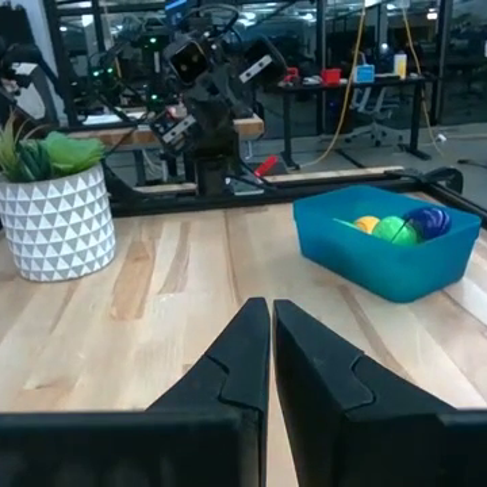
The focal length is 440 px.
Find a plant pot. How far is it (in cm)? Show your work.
Pixel: (56, 211)
Edges: (6, 231), (110, 214)
Size in pixels = √((110 - 6)² + (231 - 214)²) = 105 px
True size ≈ 12.1 cm
Depth = focal length × true size / size in pixels = 440 × 12.1 / 105 = 50.7 cm
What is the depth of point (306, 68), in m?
4.327
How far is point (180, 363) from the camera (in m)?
0.377
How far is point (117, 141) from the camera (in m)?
1.707
